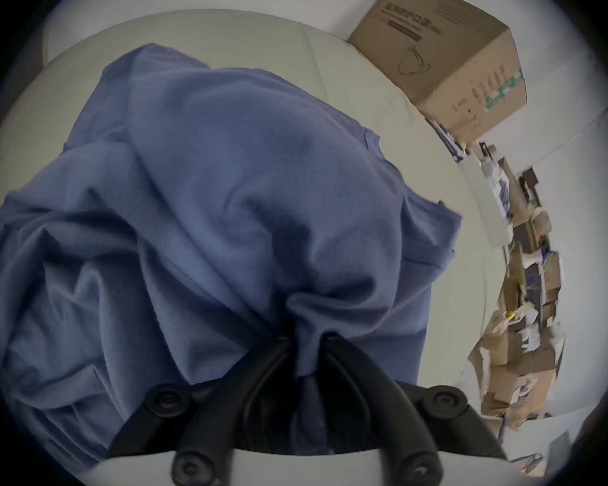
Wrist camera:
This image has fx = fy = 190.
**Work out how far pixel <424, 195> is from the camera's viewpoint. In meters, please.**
0.20 meters

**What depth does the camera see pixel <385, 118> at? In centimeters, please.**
23 centimeters

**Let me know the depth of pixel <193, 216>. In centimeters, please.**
8 centimeters

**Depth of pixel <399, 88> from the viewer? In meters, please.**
0.44 meters

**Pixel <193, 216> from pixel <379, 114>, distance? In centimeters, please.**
28 centimeters

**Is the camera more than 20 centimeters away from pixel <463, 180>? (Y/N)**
Y

